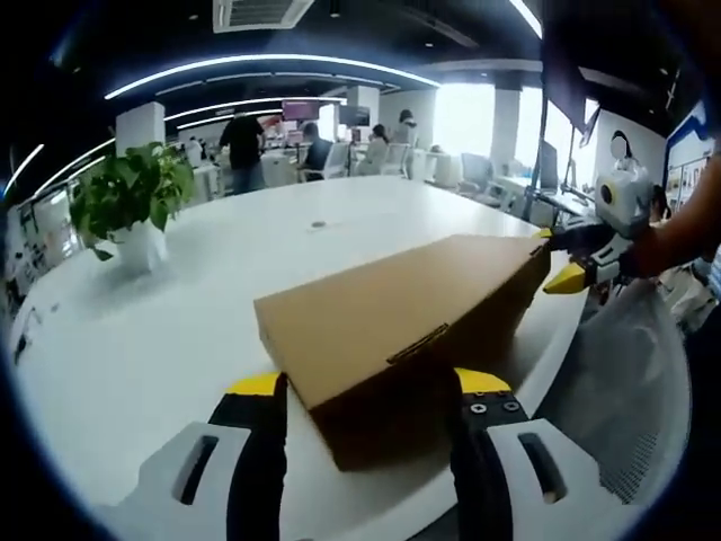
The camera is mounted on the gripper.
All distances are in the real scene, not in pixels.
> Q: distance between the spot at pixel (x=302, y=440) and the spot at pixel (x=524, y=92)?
~226 in
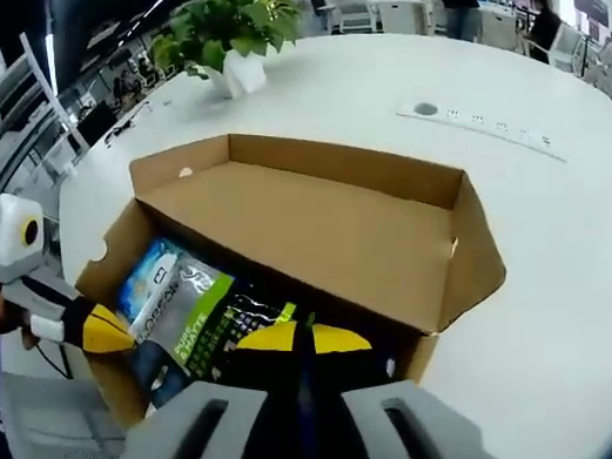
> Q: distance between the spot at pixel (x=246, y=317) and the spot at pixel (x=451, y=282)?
~5 in
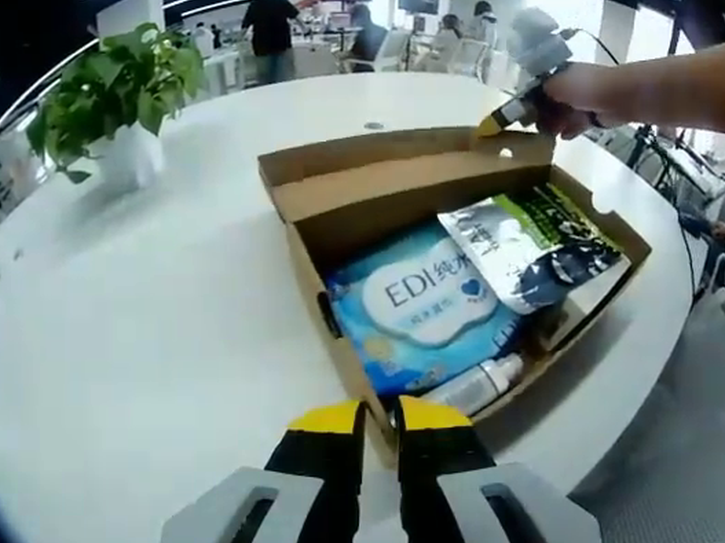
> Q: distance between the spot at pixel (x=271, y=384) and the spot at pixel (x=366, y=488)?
~4 in
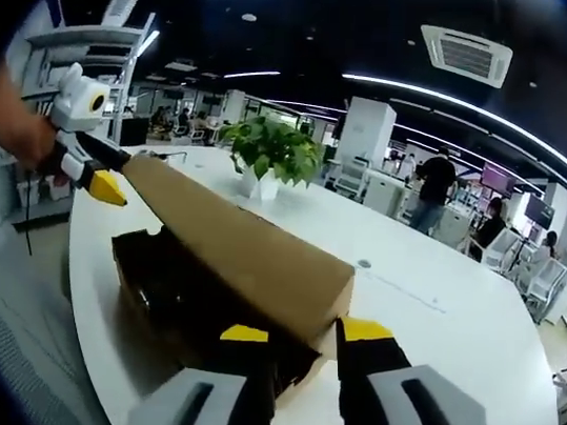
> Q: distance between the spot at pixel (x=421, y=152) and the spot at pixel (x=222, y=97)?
~259 in
